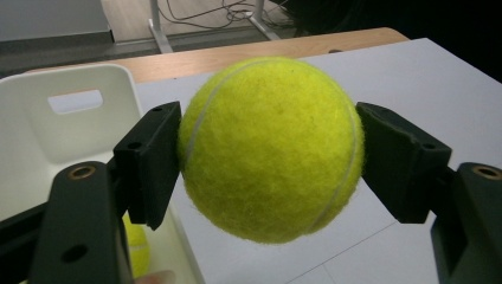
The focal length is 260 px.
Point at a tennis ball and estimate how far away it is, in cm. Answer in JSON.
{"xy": [270, 150], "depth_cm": 7.0}
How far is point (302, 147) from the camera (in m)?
0.071
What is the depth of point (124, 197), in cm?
7.7
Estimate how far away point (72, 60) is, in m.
1.466
